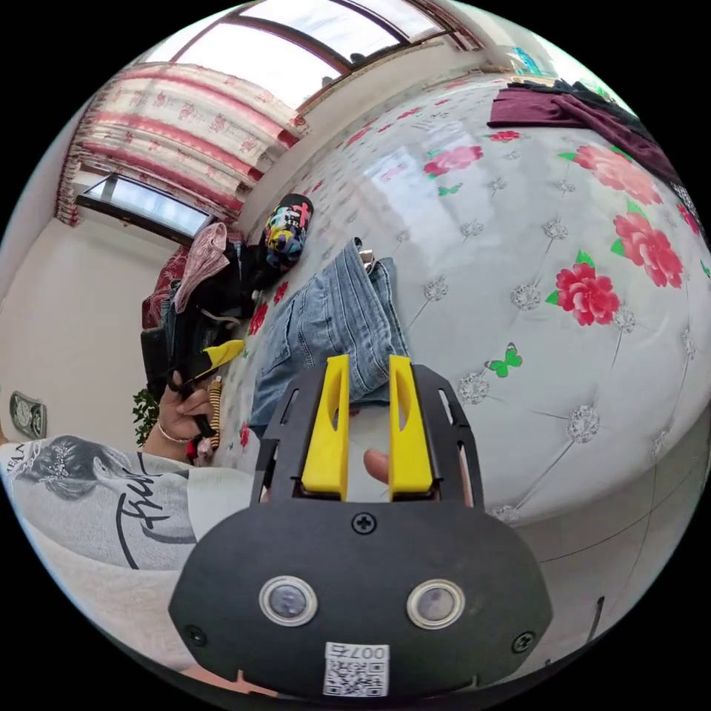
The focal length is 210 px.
> Can you tell me whether the spot at pixel (369, 199) or the spot at pixel (195, 292) is closer to the camera?
The closer one is the spot at pixel (369, 199).
> Distance of the spot at pixel (187, 306) from the lens, in mm?
I'd estimate 741 millimetres.
> How far is the spot at pixel (369, 199) to the spot at pixel (239, 269), in mm?
~641 millimetres
> What's the range from the camera to the spot at pixel (525, 331), in mm?
It's roughly 191 millimetres from the lens.
> Quick one: depth of the spot at pixel (304, 224), in mm?
Roughly 652 millimetres.
> The spot at pixel (239, 269) is how far from the camera, in mm?
Roughly 796 millimetres from the viewpoint.
> Checking: how far is the spot at pixel (535, 345) from my camera right now, in mm?
About 181 millimetres.
> What's the spatial distance between the spot at pixel (304, 224) and the spot at pixel (195, 292), in mm?
About 538 millimetres.
